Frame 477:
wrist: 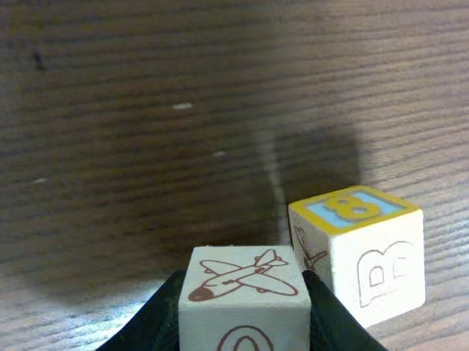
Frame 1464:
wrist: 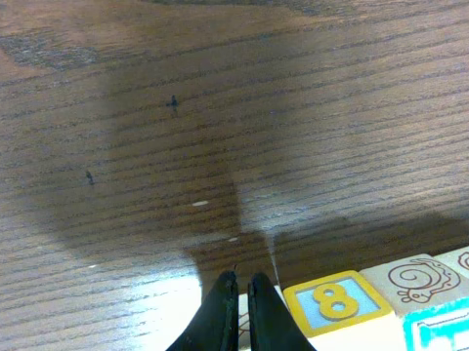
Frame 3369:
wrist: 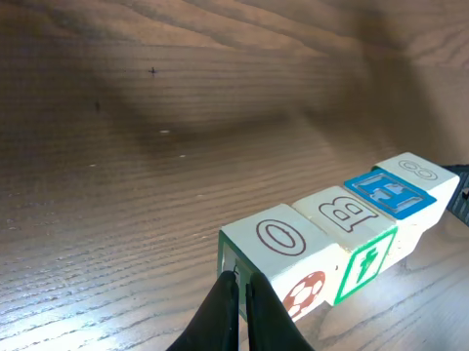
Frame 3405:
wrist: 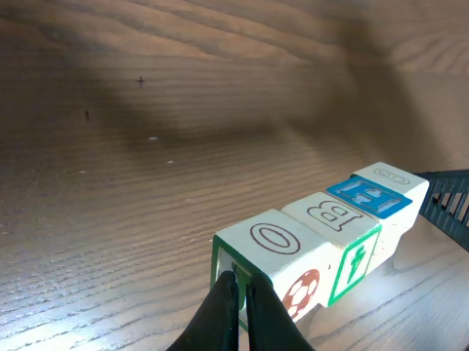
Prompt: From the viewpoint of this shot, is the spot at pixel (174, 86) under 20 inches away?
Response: yes

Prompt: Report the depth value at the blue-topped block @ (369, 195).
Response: 5.4 inches

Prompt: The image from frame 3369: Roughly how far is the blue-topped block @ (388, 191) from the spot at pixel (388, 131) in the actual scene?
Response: 8.4 inches

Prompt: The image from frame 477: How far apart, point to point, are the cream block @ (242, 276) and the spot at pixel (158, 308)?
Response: 0.9 inches

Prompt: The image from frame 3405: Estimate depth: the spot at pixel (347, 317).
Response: 11.3 inches

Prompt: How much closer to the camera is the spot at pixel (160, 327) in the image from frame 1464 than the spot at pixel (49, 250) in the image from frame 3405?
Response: 1.7 inches

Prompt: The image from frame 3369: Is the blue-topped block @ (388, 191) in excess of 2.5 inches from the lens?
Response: yes

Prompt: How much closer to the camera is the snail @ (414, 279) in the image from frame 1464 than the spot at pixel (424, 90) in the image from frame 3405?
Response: 11.8 inches

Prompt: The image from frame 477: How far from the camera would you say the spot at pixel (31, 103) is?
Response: 3.3 inches

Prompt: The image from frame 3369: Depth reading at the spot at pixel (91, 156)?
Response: 6.5 inches

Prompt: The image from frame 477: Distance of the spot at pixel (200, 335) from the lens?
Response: 2.8 inches

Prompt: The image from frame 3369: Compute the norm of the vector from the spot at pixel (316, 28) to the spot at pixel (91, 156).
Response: 8.3 inches

